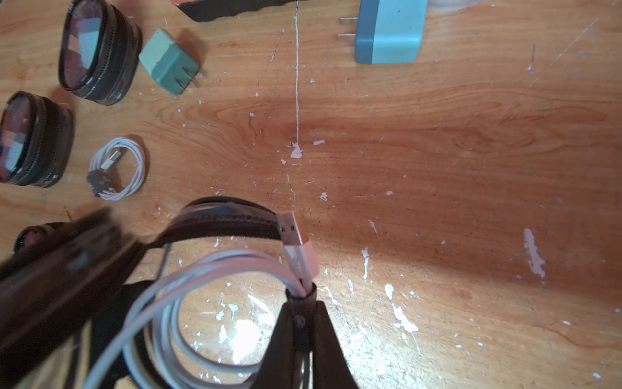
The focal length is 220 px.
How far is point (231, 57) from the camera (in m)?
0.220
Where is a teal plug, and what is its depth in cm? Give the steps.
Pixel: (167, 62)
Opposite edges: (152, 78), (182, 48)
Span in pixels = sqrt((182 - 152)**2 + (78 - 48)**2) = 42 px
Physical span ~ 4.0 cm
Distance from the camera = focal length * physical span / span in pixels = 220 * 4.0 / 42 = 21.0 cm
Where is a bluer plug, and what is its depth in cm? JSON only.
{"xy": [390, 33], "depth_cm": 15.1}
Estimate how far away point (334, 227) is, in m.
0.173
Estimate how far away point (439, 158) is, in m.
0.158
